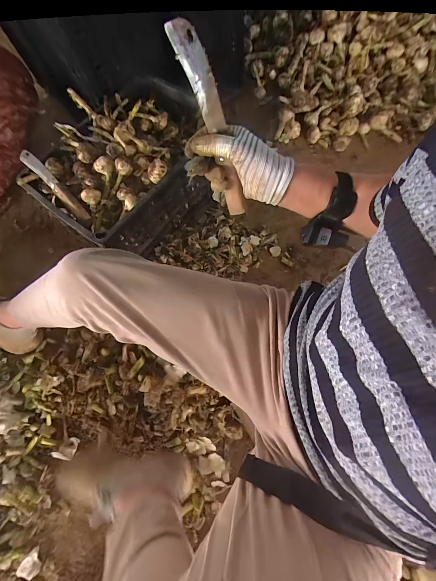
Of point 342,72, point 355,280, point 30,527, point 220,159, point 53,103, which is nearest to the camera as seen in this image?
point 355,280

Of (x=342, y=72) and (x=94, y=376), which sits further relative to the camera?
(x=342, y=72)

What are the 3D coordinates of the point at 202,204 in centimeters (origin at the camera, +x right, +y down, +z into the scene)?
(-4.6, -25.4, 79.4)

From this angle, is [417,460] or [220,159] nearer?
[417,460]

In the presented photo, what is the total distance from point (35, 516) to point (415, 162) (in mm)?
886

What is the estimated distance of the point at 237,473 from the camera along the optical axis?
24.48 inches

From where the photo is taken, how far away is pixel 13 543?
0.569 metres

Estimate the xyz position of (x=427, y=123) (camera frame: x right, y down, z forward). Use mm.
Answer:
(706, -564, 910)

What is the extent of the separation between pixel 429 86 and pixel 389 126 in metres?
0.200

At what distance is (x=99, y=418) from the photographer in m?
0.639

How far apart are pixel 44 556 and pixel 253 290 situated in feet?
2.331

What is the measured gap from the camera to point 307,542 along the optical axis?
0.873 ft

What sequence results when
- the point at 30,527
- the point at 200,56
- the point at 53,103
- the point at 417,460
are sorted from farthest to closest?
1. the point at 53,103
2. the point at 30,527
3. the point at 200,56
4. the point at 417,460

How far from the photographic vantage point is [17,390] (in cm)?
67.8

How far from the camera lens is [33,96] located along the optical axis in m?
0.840

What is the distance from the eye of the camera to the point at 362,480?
232mm

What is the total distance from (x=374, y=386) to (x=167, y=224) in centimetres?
62.7

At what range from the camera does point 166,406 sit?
1.989 ft

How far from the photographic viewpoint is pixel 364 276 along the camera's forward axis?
0.725 feet

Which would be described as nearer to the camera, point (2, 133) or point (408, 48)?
point (2, 133)

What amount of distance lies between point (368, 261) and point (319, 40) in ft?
3.607

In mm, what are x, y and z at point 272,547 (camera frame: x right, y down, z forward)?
(53, 249, 261)

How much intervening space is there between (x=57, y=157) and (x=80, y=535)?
0.852m
